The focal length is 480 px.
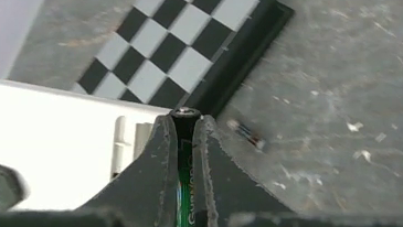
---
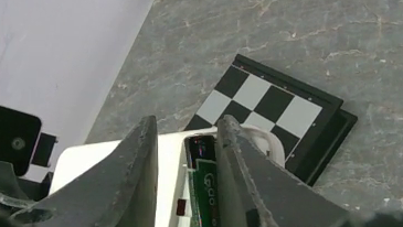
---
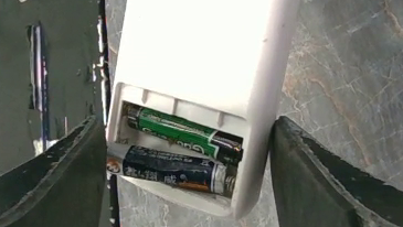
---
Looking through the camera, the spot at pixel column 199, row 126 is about 146mm away.
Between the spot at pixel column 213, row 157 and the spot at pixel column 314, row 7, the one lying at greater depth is the spot at pixel column 314, row 7.
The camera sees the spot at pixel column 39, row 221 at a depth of 85mm.
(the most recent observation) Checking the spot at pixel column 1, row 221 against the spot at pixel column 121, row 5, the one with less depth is the spot at pixel column 1, row 221.
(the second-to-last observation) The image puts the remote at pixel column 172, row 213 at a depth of 159mm.
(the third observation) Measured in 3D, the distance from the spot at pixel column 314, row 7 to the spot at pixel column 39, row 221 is 246mm.
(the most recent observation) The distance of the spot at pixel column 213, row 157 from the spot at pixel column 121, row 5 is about 246mm.
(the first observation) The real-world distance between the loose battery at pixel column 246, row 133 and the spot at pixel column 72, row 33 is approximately 314mm.
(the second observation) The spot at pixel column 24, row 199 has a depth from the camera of 237mm.
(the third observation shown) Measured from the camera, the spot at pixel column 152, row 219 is 332mm away.
